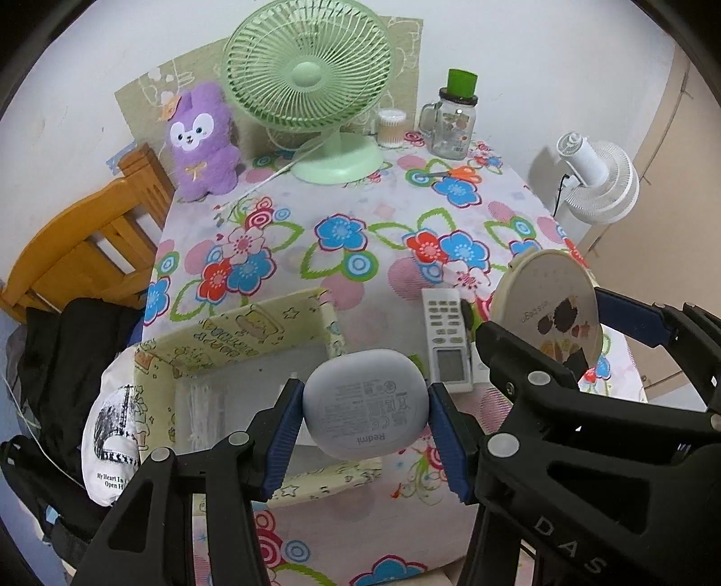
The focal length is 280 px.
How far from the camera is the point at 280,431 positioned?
0.267 ft

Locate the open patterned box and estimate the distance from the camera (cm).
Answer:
(252, 324), 22.8 cm

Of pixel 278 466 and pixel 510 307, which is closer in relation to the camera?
pixel 278 466

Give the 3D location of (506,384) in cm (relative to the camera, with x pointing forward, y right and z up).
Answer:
(8.2, 4.8, -2.3)

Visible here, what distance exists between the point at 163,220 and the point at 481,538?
0.705 m

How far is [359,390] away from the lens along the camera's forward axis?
10.5 cm

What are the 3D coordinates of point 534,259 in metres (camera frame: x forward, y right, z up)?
(0.107, 0.078, 0.025)

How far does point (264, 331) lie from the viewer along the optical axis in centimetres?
24.1

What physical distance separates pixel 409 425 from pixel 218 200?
0.509m

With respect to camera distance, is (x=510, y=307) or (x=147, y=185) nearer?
(x=510, y=307)

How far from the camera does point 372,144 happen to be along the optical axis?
46.2cm

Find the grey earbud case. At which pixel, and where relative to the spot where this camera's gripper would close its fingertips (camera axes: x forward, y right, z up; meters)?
(365, 403), offset (-0.027, 0.001, 0.000)

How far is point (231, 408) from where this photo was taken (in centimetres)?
26.4

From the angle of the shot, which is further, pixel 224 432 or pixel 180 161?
pixel 180 161

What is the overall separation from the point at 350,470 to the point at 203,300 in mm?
297

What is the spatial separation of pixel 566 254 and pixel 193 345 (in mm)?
289

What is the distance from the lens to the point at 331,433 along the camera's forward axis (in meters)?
0.102

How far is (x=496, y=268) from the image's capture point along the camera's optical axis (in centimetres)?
34.9

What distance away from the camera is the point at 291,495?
152 millimetres
